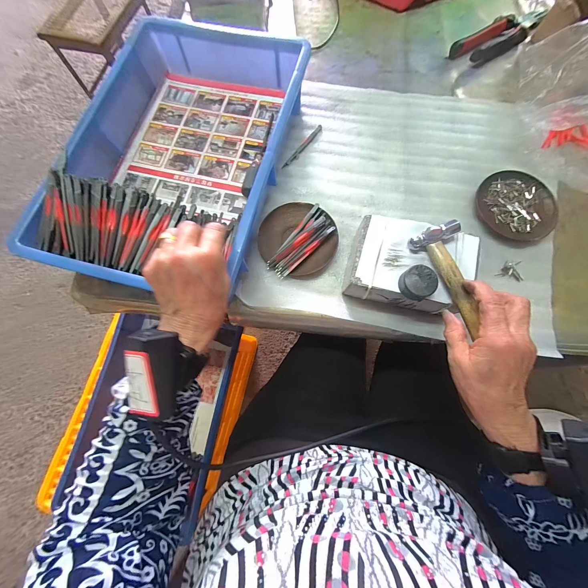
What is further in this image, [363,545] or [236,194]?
[236,194]

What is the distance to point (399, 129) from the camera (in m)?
0.431

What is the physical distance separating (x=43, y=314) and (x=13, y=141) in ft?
2.786

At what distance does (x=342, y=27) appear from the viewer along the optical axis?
0.509 m

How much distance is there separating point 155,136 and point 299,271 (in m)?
0.355

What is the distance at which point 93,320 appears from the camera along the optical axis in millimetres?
918

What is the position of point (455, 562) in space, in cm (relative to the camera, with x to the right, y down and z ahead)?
(12.0, 19.9, 18.8)

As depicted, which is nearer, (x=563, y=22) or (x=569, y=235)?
(x=569, y=235)

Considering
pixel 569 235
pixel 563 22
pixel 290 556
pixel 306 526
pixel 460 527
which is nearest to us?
pixel 290 556

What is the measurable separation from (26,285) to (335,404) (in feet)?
4.052

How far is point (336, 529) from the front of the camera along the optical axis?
0.207 m

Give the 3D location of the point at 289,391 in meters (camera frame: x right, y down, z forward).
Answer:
(-0.007, 0.153, 0.397)

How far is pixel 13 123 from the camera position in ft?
3.781

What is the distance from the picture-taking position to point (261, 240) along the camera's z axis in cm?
37.7

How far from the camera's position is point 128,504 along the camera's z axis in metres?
0.220

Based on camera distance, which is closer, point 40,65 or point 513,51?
point 513,51

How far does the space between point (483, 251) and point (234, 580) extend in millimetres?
458

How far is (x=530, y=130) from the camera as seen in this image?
14.93 inches

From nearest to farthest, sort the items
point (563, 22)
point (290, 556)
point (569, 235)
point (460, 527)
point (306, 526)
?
1. point (290, 556)
2. point (306, 526)
3. point (460, 527)
4. point (569, 235)
5. point (563, 22)

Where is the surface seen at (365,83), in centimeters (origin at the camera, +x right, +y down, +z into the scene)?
(13.3, -38.8, 46.7)

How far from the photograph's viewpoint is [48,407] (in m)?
0.856

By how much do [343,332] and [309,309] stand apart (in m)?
0.077

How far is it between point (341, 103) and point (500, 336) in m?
0.449
